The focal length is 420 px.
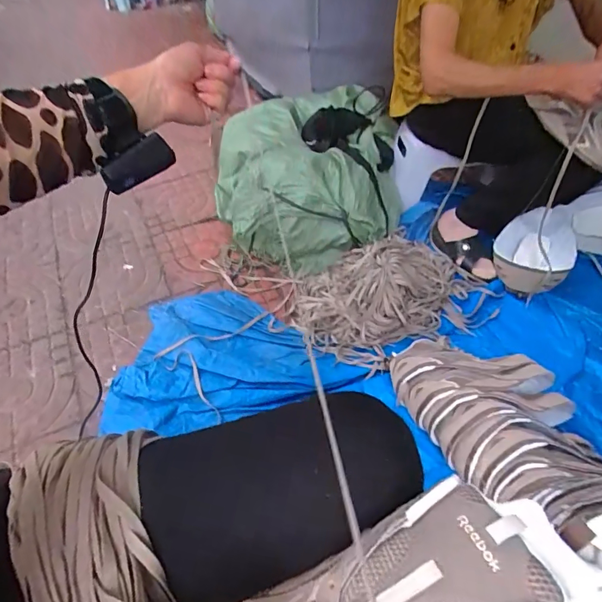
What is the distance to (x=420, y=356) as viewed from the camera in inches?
30.30

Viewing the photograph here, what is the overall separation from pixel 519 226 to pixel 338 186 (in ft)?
1.49

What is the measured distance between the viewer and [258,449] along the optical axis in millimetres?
346

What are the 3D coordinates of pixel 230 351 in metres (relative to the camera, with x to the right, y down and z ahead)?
(-0.158, 0.114, 0.945)

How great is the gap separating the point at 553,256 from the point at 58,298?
1259 millimetres

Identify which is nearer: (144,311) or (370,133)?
(144,311)

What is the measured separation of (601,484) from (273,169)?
2.928 feet

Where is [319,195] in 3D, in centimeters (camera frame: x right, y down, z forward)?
(4.6, -25.8, 102.9)

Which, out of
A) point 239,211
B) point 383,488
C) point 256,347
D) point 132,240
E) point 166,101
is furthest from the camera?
point 132,240

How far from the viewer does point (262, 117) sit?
3.949 feet

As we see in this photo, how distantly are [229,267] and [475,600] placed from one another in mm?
973

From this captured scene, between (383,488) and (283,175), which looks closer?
(383,488)

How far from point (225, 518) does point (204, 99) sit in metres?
0.42

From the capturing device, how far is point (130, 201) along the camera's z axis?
51.53 inches

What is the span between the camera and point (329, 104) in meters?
1.24

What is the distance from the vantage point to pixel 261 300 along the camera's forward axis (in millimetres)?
1064

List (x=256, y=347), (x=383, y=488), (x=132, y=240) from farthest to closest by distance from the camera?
(x=132, y=240) → (x=256, y=347) → (x=383, y=488)

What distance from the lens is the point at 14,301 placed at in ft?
3.45

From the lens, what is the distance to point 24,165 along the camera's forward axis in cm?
35.8

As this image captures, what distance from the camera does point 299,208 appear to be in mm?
1030

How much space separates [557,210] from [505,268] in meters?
0.23

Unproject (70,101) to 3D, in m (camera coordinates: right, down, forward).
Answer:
(-0.207, -0.179, 0.377)

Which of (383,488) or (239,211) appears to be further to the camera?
(239,211)
